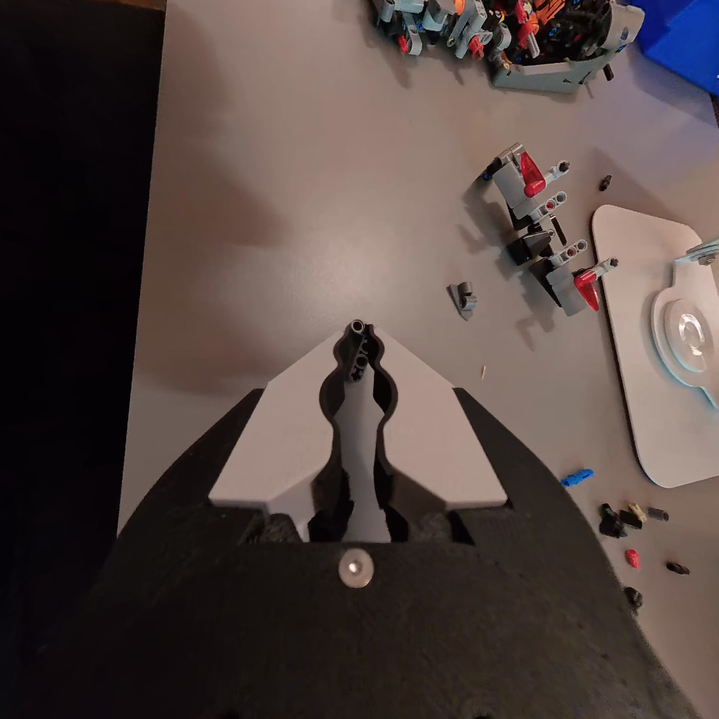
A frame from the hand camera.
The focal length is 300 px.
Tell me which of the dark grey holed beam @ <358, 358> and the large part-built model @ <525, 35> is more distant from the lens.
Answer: the large part-built model
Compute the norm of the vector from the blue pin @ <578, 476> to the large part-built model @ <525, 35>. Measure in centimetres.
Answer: 30.9 centimetres
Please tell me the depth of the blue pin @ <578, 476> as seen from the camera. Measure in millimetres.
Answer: 189 millimetres
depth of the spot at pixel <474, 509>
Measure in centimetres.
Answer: 6.3 centimetres
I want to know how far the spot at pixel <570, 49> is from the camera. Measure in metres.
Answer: 0.254 metres
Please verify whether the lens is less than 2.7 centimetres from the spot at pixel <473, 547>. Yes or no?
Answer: no
